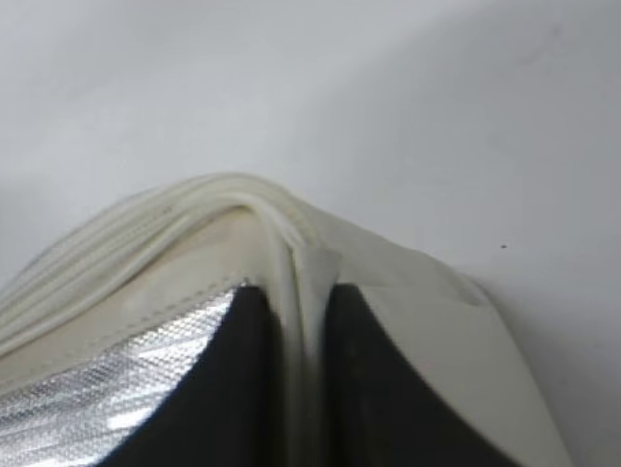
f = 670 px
closest between pixel column 45, row 217 and pixel column 528, row 326 = pixel column 528, row 326
pixel column 101, row 333 depth from viewpoint (millimeters) = 118
pixel column 482, row 456 compared to pixel column 86, row 373, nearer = pixel column 482, row 456
